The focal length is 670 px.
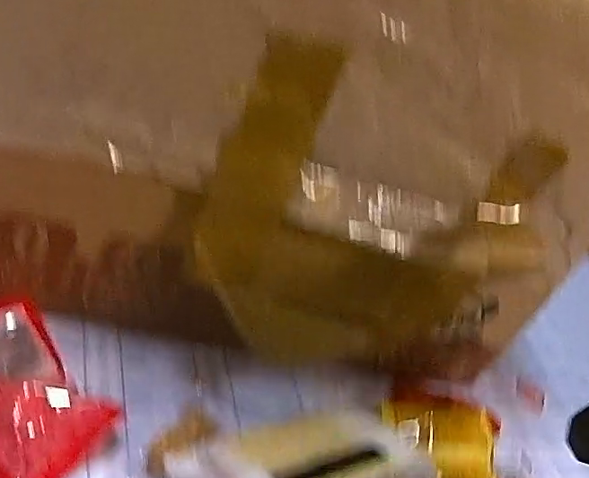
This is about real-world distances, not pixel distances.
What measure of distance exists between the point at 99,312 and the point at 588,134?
23.4cm

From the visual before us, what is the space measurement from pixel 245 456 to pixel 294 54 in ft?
0.473

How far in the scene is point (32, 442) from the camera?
8.74 inches

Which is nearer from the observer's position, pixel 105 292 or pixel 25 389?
pixel 25 389

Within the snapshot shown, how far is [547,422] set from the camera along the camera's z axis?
0.389 meters

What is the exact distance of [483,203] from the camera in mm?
284

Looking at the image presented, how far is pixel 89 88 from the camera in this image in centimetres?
21.9

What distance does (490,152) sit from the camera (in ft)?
0.876

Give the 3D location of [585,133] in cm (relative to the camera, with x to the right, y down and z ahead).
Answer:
(13.0, -4.9, 26.9)

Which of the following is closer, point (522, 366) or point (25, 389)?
point (25, 389)

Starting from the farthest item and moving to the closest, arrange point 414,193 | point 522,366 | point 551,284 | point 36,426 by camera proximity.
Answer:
1. point 522,366
2. point 551,284
3. point 414,193
4. point 36,426

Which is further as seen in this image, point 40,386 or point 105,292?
point 105,292

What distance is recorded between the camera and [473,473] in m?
0.303

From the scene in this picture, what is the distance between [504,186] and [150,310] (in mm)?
168

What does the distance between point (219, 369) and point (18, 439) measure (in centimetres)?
10.7

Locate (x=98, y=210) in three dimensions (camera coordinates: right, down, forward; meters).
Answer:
(-0.077, -0.012, 0.252)

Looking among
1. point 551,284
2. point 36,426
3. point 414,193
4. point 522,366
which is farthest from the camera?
point 522,366

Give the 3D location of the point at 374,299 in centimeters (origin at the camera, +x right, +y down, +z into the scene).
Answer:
(3.8, 2.8, 30.5)

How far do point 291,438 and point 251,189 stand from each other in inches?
3.84

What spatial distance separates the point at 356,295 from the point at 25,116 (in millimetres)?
163

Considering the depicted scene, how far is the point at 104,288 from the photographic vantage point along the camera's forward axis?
0.913 ft

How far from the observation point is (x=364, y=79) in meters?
0.236

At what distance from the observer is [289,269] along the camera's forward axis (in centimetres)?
27.7
